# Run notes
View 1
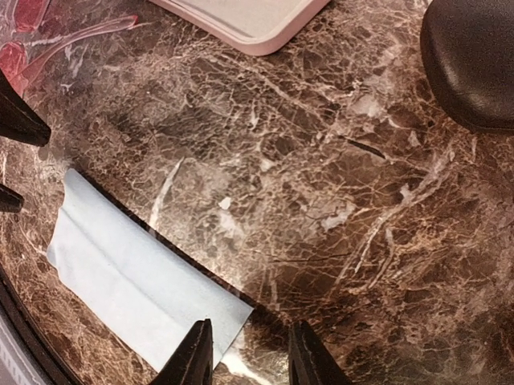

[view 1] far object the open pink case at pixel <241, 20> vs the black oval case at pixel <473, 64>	the open pink case
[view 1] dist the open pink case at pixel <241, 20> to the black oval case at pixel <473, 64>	10.9 cm
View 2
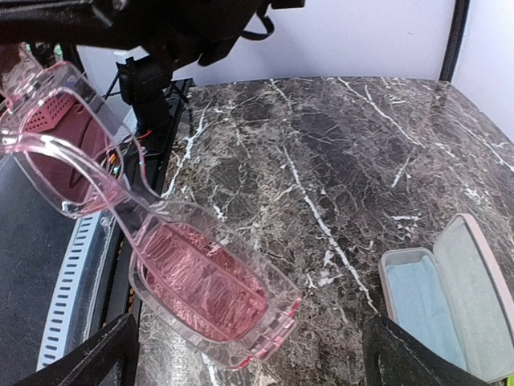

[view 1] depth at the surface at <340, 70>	11.1 cm
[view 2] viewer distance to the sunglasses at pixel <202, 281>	8.8 cm
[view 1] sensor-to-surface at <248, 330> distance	11.5 cm
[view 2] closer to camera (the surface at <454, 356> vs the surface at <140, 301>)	the surface at <454, 356>
